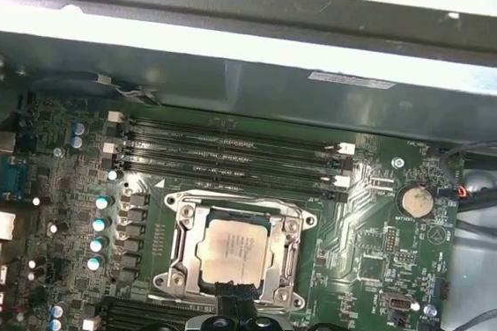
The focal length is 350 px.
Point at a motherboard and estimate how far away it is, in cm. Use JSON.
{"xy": [163, 202], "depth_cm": 24.0}
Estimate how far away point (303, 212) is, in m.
0.23
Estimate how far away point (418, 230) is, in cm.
23.3
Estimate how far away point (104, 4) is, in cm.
8.9
